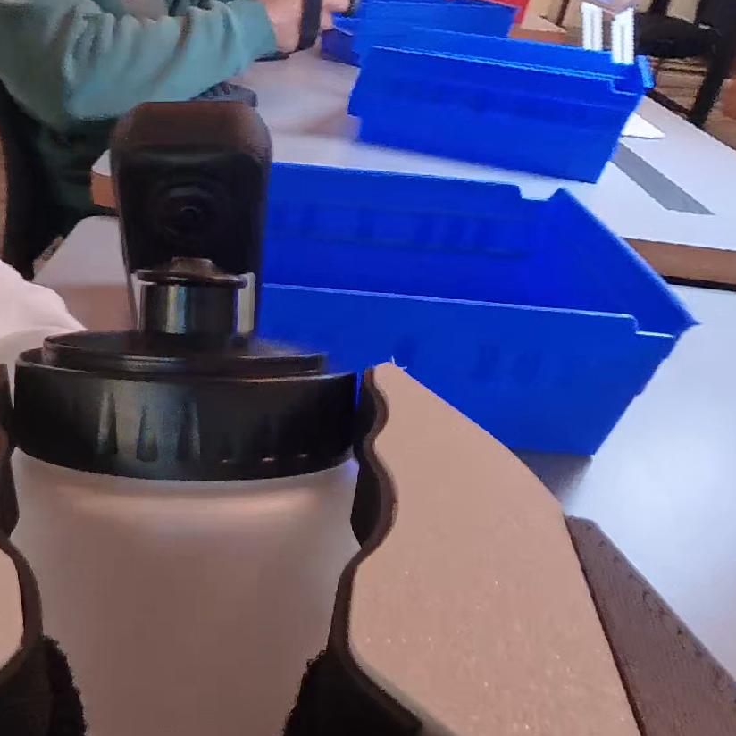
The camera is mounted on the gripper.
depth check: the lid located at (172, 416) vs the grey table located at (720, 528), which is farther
The grey table.
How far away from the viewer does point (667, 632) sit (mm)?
85mm.
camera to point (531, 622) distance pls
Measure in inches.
3.3in.
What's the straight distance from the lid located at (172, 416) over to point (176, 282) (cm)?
3.3cm.
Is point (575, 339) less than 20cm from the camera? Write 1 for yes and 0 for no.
0
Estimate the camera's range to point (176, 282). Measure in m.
0.133m.
